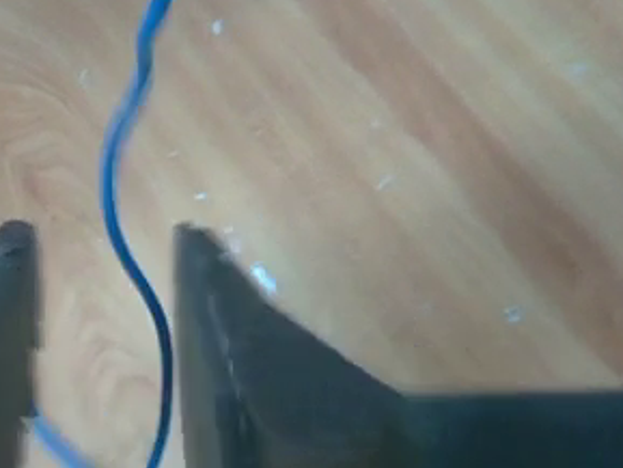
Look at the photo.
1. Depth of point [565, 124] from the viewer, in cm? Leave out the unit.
21.1
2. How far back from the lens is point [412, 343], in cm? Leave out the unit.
20.5
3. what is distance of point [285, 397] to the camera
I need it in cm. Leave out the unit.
8.0
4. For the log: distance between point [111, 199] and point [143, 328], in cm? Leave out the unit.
3.6
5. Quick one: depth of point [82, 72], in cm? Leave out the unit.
24.9
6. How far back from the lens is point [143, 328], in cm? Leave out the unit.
22.2
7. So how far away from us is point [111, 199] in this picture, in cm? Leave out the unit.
23.5
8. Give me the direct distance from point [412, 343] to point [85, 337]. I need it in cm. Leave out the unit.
7.9
